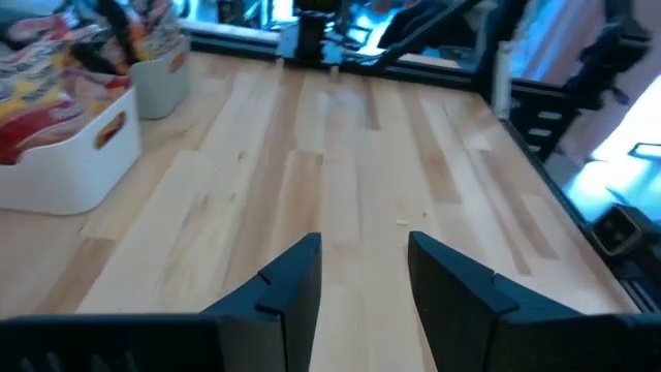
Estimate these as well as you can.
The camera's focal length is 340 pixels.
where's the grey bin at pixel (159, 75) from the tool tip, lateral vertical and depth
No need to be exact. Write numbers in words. Twenty-four centimetres left, then five centimetres up, then thirty-six centimetres forward.
